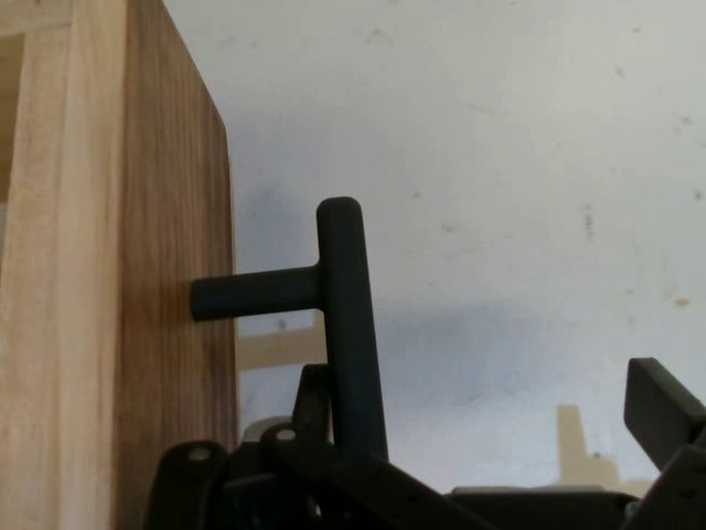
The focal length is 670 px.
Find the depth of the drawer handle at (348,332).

18.0 centimeters.

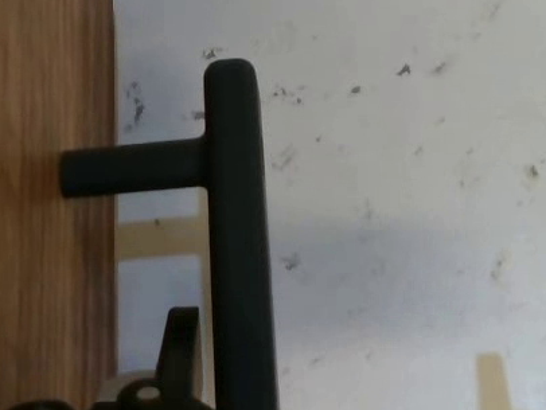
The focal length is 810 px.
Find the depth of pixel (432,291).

26.5 centimeters.

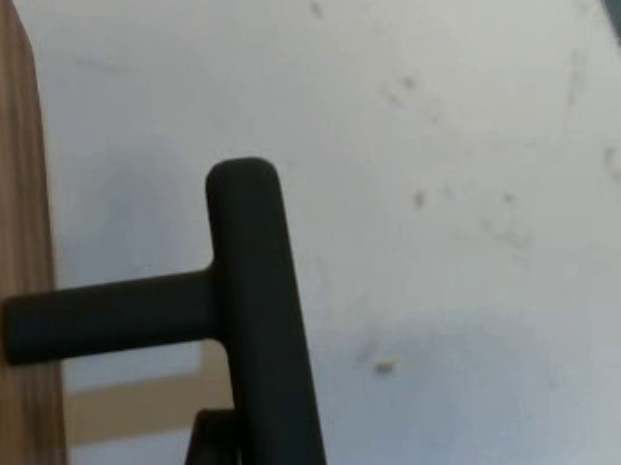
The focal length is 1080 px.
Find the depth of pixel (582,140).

28.9 centimeters.

